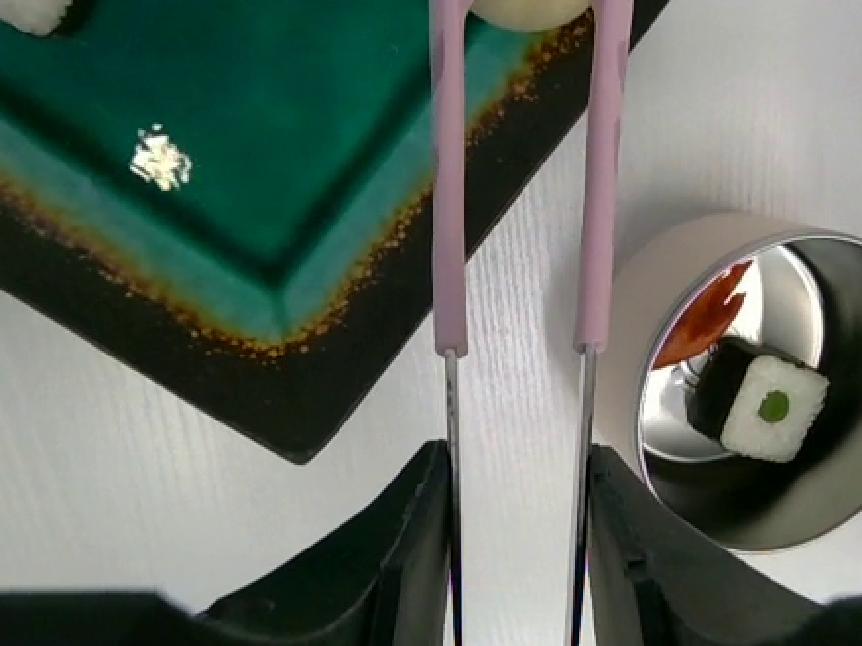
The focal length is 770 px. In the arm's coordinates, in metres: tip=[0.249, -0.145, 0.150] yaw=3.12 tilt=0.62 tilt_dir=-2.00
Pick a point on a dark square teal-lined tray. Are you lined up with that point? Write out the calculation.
Dark square teal-lined tray: at (248, 268)
Where the gripper would land if lowered straight down: (433, 318)
Gap right in the image: about -0.058 m
Gap up in the image: about 0.017 m
Image right, in the arm's axes = (cos(yaw), sin(yaw)) = (cos(3.12), sin(3.12)) = (-1.000, 0.022)
Image up, in the arm's axes = (-sin(yaw), cos(yaw)) = (-0.022, -1.000)
Move = gap right * image right + gap up * image up = -0.058 * (-1.000, 0.022) + 0.017 * (-0.022, -1.000) = (0.058, -0.018) m
Target = tip + move = (0.249, -0.145) + (0.058, -0.018) = (0.307, -0.163) m
Distance to move = sqrt(0.058^2 + (-0.018)^2) = 0.061 m
Lined up (within 0.02 m)? 0.061 >= 0.02, so no
